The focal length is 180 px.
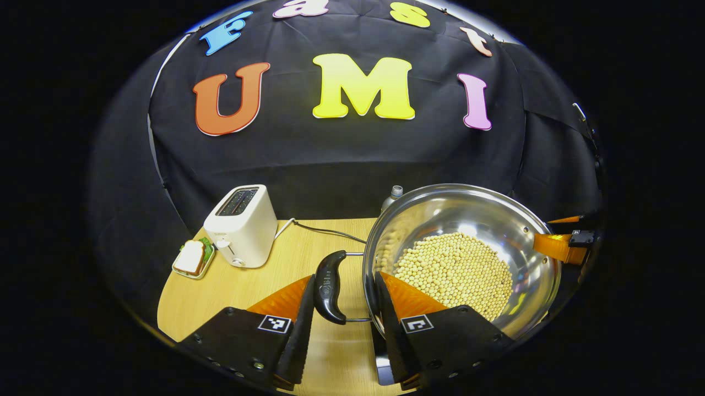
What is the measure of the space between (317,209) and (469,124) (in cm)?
73.8

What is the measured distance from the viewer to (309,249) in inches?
17.40

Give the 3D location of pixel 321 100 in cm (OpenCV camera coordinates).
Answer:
(-9.1, -36.4, 47.0)

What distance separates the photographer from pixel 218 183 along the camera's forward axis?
1.736 feet

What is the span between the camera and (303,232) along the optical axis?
49.8 cm

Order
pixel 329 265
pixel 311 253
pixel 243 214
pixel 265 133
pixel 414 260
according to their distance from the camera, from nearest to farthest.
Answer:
pixel 329 265 → pixel 414 260 → pixel 243 214 → pixel 311 253 → pixel 265 133

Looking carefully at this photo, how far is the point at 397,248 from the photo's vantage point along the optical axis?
8.38 inches

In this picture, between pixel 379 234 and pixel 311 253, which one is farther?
pixel 311 253

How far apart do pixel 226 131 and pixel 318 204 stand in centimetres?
46.9

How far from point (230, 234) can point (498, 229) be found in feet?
1.627

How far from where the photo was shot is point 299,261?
402 mm

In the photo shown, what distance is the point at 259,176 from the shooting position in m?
0.562

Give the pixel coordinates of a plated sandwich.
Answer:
(191,259)

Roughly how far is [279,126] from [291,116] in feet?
0.176

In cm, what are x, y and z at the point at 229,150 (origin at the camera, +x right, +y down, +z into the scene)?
(-41.7, -19.9, 48.1)

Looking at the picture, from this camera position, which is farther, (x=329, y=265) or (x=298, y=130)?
(x=298, y=130)

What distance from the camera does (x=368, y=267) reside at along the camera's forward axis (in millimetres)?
140

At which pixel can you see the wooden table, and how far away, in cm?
(248,285), 31.6 cm

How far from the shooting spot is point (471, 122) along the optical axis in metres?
0.522
